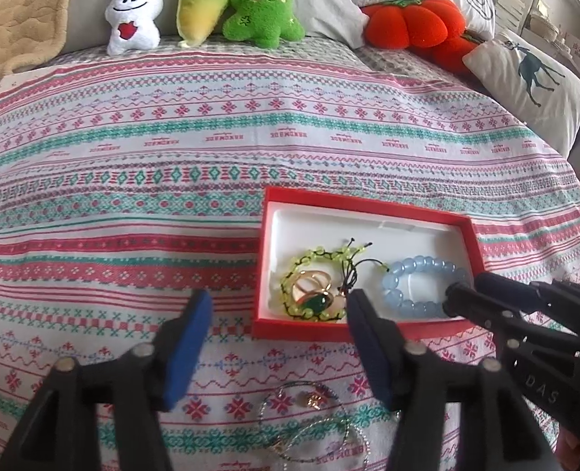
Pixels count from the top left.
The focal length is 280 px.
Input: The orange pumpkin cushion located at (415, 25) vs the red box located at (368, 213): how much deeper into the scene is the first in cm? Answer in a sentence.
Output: From the viewpoint, the orange pumpkin cushion located at (415, 25) is farther than the red box located at (368, 213) by approximately 30.5 centimetres.
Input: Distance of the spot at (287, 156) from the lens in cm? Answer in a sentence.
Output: Measured from the camera, the spot at (287, 156) is 28.5 centimetres away.
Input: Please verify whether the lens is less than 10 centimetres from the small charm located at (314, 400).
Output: no
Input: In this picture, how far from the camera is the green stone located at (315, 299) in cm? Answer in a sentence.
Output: The green stone located at (315, 299) appears at a camera distance of 15.8 centimetres.
